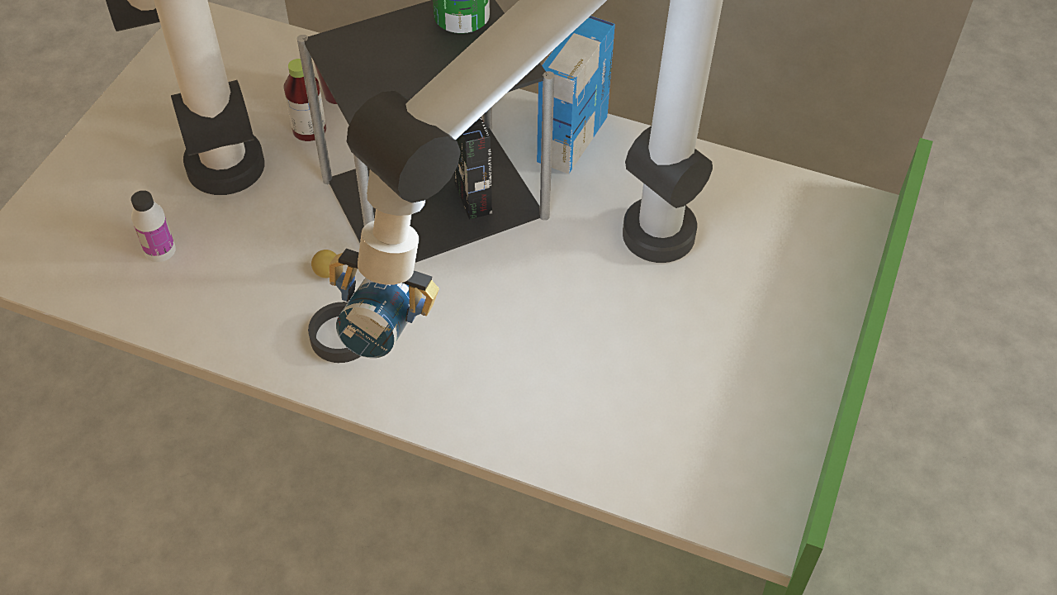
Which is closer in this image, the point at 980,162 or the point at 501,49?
the point at 501,49

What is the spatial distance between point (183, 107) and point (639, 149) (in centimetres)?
68.9

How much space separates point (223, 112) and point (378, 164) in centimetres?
62.7

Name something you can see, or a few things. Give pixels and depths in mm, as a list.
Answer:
- box [578,91]: 1869 mm
- bottle [300,102]: 1961 mm

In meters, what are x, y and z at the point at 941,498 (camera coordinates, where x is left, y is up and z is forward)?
(-0.856, -0.417, 2.542)

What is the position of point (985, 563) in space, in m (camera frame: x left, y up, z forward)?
(-0.915, -0.531, 2.455)

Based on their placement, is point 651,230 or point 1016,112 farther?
point 1016,112

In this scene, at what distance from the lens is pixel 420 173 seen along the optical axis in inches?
52.24

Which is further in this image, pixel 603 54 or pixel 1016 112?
pixel 1016 112

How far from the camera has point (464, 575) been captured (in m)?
2.43

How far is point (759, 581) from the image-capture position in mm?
2427

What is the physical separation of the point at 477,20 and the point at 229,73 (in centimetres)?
59.4

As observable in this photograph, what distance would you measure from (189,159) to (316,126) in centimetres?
23.7

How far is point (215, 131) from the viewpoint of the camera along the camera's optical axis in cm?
186.6

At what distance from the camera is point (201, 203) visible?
1.94 meters

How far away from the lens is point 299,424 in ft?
8.65

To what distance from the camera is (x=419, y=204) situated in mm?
1381

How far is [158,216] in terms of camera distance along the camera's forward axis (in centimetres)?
181.1
